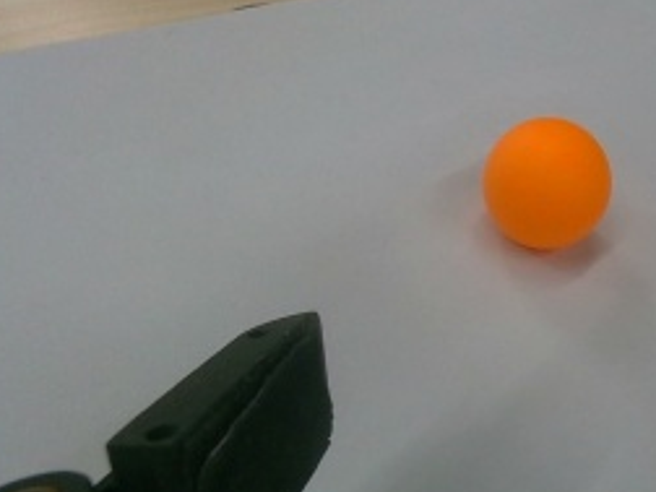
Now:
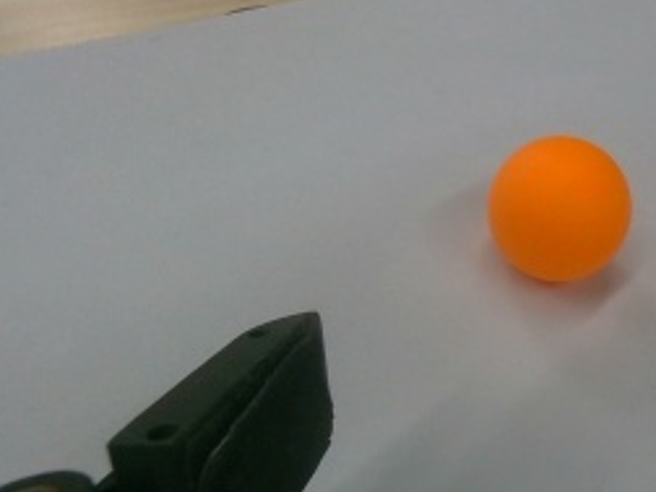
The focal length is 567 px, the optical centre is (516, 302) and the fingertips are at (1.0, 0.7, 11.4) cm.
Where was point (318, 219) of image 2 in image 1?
[323, 199]
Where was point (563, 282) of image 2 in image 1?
[552, 249]
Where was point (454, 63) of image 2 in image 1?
[448, 57]
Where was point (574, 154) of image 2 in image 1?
[560, 135]
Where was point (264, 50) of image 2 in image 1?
[266, 45]
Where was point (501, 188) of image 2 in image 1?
[494, 166]
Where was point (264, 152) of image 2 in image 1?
[269, 138]
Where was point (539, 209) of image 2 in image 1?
[529, 182]
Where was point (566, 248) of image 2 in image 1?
[554, 217]
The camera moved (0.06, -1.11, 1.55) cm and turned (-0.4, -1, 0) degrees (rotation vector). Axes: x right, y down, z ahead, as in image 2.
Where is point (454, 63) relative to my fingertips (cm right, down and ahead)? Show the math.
In image 1: (448, 57)
Lens distortion: small
With the camera's turn undone = (448, 57) rotated by (0.4, 1, 0) degrees = (458, 53)
Shift in y = 53 − 63 = -10 px
Pixels from centre = 53 − 302 = -249 px
Depth = (focal length × move down − pixels from centre × move ahead) ÷ shift = (567 × (-1.11) − (-249) × 1.55) ÷ (-10) = (-629.37 − (-385.95)) ÷ (-10) = -243.42 ÷ (-10) = 24.3 cm
Right of the camera = (x − centre x) × depth ÷ focal length = (454 − 516) × 24.3 ÷ 567 = -2.7 cm
Down from the camera = (y − centre y) × depth ÷ focal length = (63 − 302) × 24.3 ÷ 567 = -10.2 cm
From the fingertips = (right, down, depth) − fingertips = (-2.7, -10.2, 24.3) − (1.0, 0.7, 11.4) = (-3.7, -10.9, 12.9) cm
If I closed now, would that point be between the fingertips? no
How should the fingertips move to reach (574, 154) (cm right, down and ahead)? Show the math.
In image 1: (560, 135)
Lens distortion: small
With the camera's turn undone = (560, 135) rotated by (0.4, 1, 0) degrees = (570, 130)
Shift in y = 130 − 154 = -24 px
Pixels from centre = 130 − 302 = -172 px
Depth = (focal length × move down − pixels from centre × move ahead) ÷ shift = (567 × (-1.11) − (-172) × 1.55) ÷ (-24) = (-629.37 − (-266.6)) ÷ (-24) = -362.77 ÷ (-24) = 15.1 cm
Right of the camera = (x − centre x) × depth ÷ focal length = (574 − 516) × 15.1 ÷ 567 = 1.5 cm
Down from the camera = (y − centre y) × depth ÷ focal length = (154 − 302) × 15.1 ÷ 567 = -3.9 cm
From the fingertips = (right, down, depth) − fingertips = (1.5, -3.9, 15.1) − (1.0, 0.7, 11.4) = (0.5, -4.6, 3.7) cm
If I closed now, would that point be between the fingertips? no
